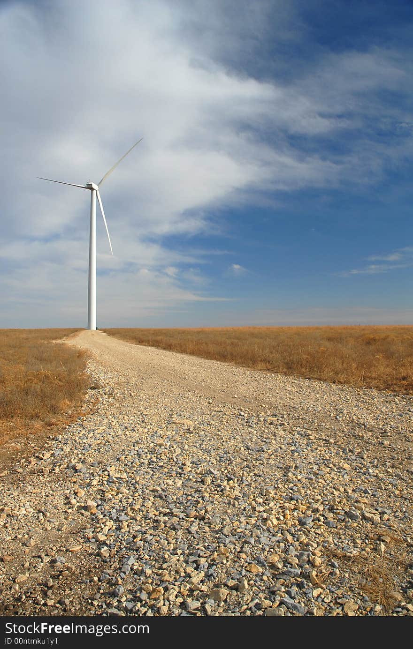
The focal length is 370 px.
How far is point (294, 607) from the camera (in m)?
3.361
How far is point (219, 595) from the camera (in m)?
3.506
